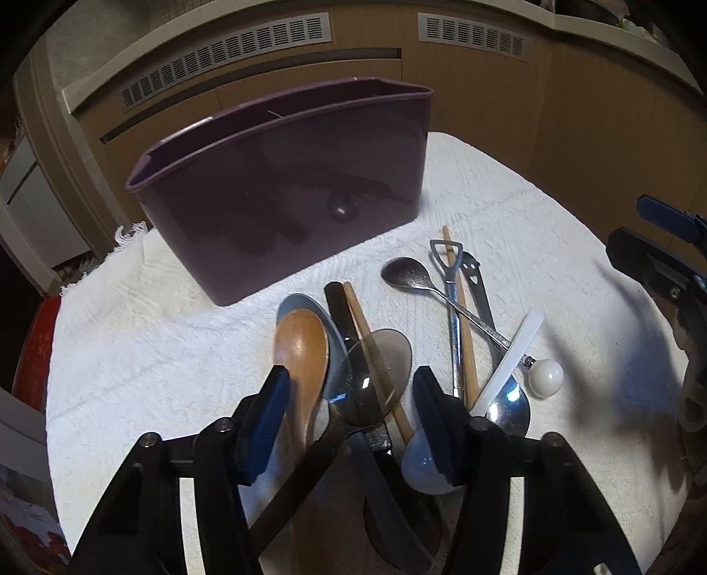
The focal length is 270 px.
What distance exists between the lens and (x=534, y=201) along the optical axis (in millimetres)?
224

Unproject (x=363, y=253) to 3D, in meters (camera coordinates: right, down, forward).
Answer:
(0.008, -0.034, 0.192)

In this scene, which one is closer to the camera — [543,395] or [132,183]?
[132,183]

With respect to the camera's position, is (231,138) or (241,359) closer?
(231,138)

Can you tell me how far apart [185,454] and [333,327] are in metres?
0.10

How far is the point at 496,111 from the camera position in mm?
510

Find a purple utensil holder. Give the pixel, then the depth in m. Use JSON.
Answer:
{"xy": [283, 186], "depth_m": 0.132}

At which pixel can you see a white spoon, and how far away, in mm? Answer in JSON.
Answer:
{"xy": [508, 358], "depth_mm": 125}

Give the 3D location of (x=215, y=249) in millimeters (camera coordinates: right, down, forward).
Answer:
(-77, -29, 138)

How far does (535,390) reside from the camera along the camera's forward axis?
0.12 m

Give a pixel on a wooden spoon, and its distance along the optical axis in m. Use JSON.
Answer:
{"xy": [303, 350], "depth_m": 0.134}

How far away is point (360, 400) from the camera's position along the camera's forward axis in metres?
0.12

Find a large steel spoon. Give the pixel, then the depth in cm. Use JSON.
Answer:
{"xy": [514, 414], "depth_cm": 11.5}

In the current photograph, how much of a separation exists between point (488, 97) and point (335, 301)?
0.70 m

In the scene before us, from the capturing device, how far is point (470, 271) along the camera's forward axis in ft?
0.57

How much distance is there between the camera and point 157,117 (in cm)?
45.9

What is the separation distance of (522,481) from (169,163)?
0.29 meters

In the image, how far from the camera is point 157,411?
0.13 m

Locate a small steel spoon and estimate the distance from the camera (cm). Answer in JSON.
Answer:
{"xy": [407, 274], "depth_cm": 17.5}

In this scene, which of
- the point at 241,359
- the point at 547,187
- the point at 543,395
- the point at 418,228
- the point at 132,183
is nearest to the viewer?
the point at 132,183

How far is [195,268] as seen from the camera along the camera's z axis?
0.14 metres

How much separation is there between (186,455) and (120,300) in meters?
0.21

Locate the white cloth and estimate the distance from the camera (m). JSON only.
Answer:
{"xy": [133, 354], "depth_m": 0.154}
